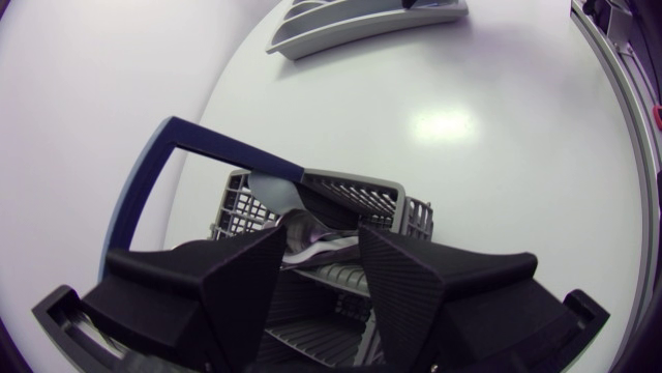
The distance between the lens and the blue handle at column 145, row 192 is 2.9 in.
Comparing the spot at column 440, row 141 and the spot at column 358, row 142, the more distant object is the spot at column 358, row 142.
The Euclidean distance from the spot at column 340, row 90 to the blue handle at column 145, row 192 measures 11.8 in.
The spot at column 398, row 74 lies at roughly 11.1 in from the camera.
